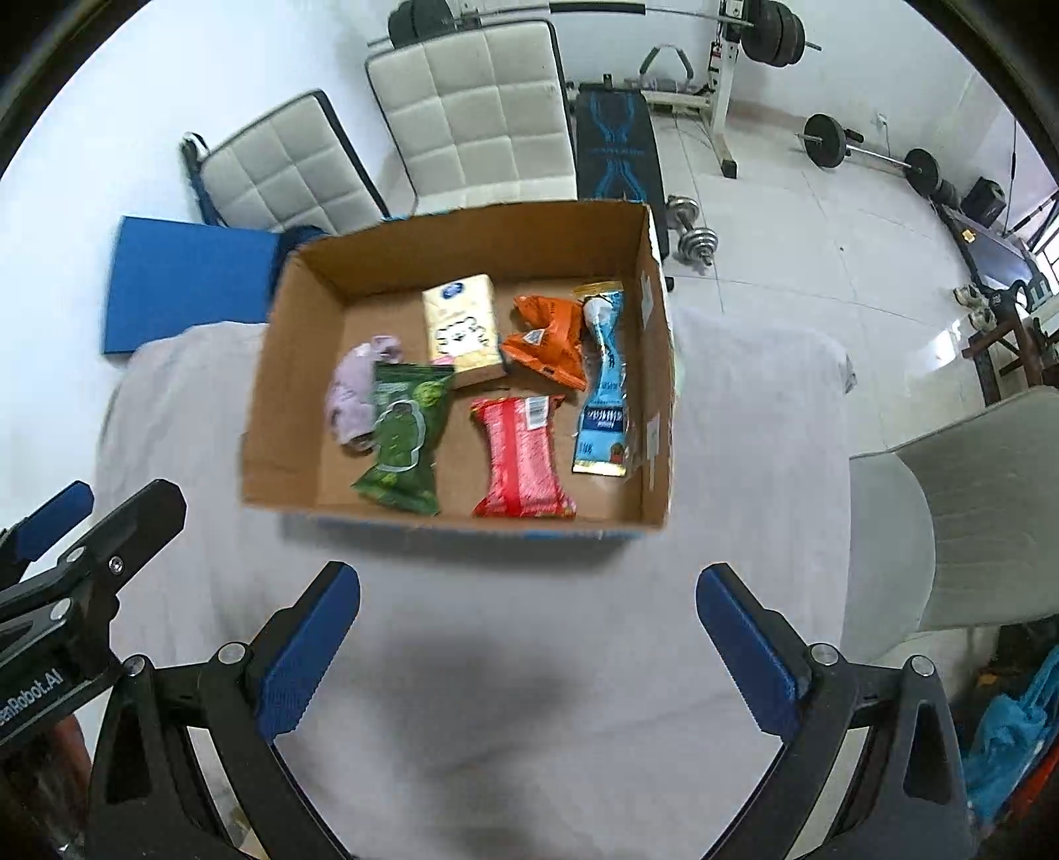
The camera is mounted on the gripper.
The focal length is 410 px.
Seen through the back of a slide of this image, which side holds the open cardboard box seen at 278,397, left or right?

right

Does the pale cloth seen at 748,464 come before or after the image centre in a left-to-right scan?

after

